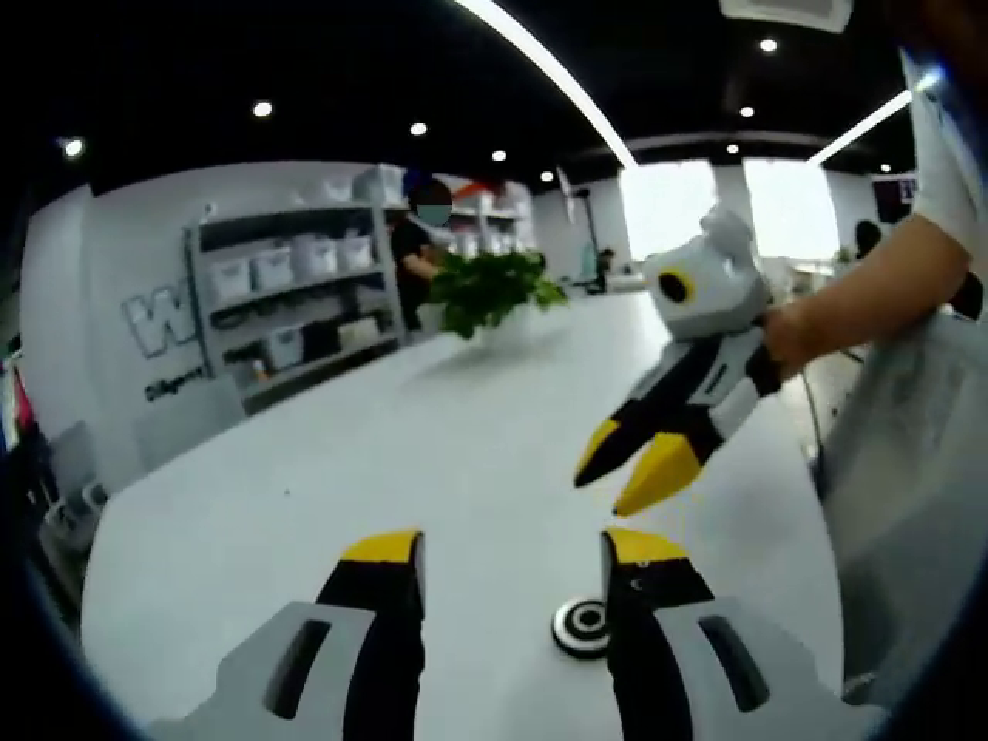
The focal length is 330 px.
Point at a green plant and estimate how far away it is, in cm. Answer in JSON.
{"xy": [479, 292], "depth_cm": 77.4}
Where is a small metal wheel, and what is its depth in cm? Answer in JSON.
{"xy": [581, 632], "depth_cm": 14.1}
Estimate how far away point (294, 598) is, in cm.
19.1
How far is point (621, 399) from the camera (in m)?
0.474
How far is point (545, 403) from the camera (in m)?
0.517
